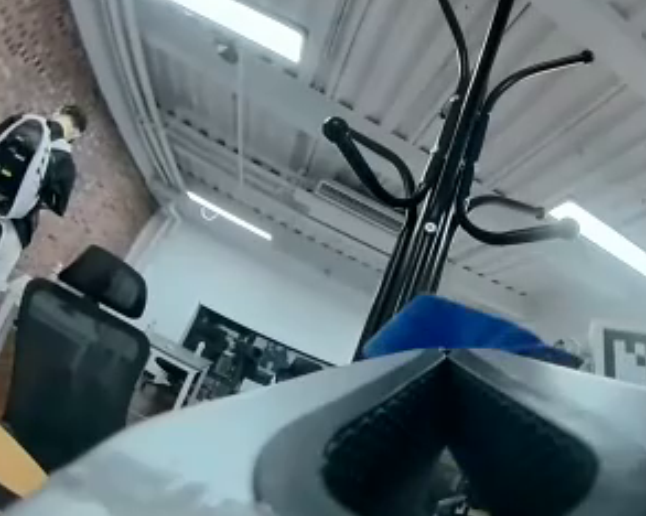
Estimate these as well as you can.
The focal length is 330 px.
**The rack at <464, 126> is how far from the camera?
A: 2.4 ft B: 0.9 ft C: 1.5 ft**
B

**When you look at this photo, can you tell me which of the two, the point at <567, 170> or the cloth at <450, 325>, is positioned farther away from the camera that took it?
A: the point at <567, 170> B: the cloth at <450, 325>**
A

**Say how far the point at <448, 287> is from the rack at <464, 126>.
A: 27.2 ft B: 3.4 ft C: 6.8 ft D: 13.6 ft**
D

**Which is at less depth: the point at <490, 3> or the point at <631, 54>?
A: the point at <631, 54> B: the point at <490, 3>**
A

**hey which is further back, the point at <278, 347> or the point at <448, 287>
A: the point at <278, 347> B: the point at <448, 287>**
A

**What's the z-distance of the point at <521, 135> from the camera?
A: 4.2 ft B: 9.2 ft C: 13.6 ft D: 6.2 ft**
D

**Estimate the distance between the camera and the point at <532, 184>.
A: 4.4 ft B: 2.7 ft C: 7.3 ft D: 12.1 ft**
C

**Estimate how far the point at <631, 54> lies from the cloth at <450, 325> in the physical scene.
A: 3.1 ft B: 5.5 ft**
B

